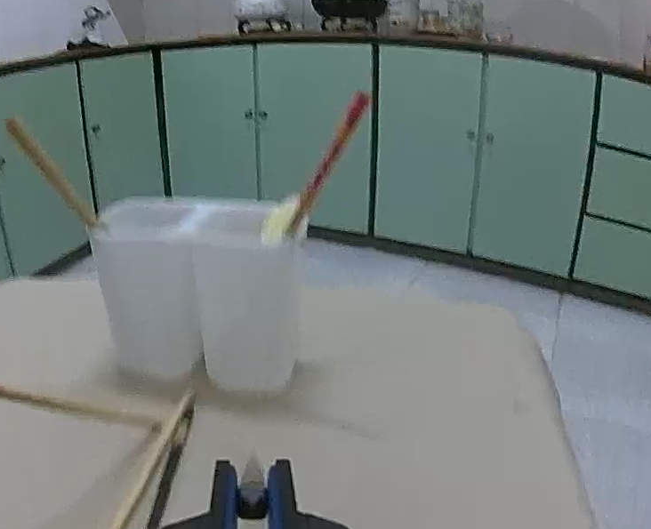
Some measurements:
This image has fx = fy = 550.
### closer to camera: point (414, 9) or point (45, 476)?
Point (45, 476)

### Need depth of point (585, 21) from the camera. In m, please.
Approximately 1.82 meters

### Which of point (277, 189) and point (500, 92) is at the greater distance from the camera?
Point (277, 189)

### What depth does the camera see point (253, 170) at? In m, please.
Approximately 2.10 meters

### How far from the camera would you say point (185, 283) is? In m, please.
Approximately 0.36 meters

